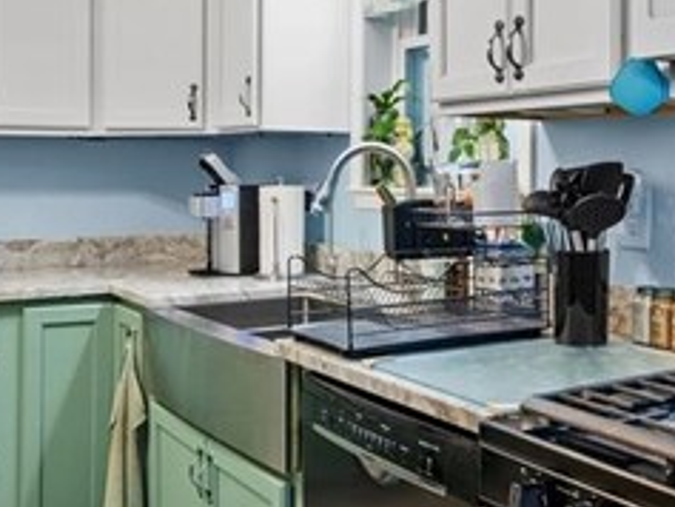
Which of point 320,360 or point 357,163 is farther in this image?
point 357,163

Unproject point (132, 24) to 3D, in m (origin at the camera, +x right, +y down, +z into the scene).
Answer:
(-0.69, -0.80, 3.34)

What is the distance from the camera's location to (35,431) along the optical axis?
307 cm

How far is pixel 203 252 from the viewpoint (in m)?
3.77

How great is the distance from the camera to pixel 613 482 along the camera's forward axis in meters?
1.05

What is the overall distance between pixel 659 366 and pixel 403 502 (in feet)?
1.59

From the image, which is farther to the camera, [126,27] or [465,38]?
[126,27]

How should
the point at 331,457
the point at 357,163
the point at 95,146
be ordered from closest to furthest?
the point at 331,457 < the point at 357,163 < the point at 95,146

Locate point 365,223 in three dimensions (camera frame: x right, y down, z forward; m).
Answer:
(0.10, -0.10, 2.97)

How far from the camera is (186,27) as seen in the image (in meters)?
3.32

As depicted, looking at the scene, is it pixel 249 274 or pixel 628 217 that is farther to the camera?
pixel 249 274

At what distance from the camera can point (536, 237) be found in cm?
203

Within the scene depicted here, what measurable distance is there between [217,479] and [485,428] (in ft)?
3.64

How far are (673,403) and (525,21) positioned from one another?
2.59 ft

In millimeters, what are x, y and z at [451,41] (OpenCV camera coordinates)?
(238, -439, 1916)

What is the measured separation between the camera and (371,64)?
10.00 ft

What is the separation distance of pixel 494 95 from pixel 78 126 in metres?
1.95

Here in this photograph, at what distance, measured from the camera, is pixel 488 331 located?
1874 millimetres

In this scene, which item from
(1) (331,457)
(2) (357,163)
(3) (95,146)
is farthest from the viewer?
(3) (95,146)

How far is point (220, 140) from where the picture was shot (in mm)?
3768

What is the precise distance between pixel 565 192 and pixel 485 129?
0.54m

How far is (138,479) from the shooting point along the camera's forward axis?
284 cm

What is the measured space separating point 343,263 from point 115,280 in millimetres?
733
